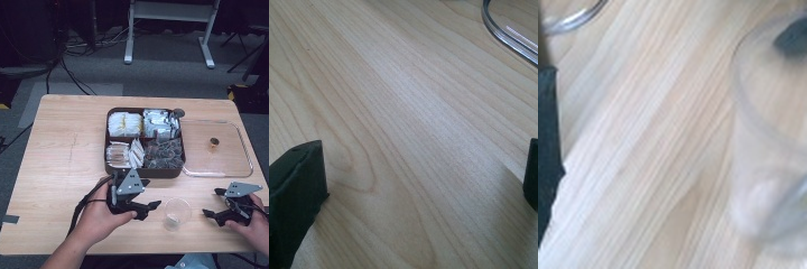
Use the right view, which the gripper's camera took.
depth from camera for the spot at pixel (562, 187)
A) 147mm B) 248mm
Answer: B) 248mm
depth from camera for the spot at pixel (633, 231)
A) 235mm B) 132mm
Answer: A) 235mm
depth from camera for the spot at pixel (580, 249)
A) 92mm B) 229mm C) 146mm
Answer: B) 229mm
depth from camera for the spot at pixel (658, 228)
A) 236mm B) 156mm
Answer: A) 236mm
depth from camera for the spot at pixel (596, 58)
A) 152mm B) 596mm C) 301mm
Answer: C) 301mm
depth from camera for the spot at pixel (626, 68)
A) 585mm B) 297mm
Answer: B) 297mm
